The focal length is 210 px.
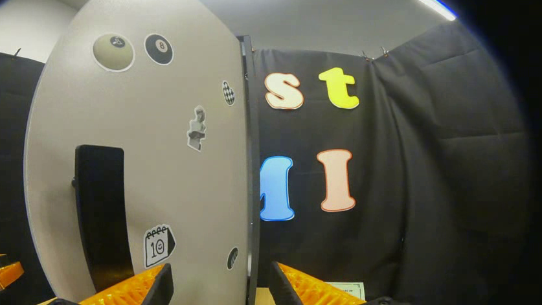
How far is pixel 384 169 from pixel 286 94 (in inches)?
22.53

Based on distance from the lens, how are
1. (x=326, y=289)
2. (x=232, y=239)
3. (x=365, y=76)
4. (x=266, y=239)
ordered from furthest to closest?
1. (x=365, y=76)
2. (x=266, y=239)
3. (x=232, y=239)
4. (x=326, y=289)

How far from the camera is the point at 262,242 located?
74.1 centimetres

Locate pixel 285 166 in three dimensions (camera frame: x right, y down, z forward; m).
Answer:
(0.058, 0.060, 0.823)

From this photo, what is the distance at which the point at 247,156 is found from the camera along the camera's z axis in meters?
0.368

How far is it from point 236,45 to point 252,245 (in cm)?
46.7

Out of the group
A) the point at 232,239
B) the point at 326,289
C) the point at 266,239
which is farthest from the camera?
the point at 266,239

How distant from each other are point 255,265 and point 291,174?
504 millimetres

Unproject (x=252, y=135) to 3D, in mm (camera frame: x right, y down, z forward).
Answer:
(-34, -35, 378)

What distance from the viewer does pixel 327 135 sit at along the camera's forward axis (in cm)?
86.9

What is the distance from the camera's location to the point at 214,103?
0.279 meters

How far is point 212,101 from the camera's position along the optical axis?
10.85 inches

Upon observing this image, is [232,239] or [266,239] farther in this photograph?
[266,239]

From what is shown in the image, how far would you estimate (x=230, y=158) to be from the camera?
0.310m

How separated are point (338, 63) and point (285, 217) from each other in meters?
0.930

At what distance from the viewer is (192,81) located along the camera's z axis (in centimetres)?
23.5

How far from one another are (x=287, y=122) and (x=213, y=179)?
0.659 meters

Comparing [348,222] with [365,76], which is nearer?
[348,222]

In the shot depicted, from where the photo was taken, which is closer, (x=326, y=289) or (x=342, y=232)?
(x=326, y=289)

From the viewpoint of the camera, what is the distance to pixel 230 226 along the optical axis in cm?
29.6

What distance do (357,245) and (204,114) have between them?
0.832 meters

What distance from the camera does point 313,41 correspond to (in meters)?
1.070

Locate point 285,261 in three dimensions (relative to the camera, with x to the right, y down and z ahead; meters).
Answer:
(0.082, 0.492, 0.729)
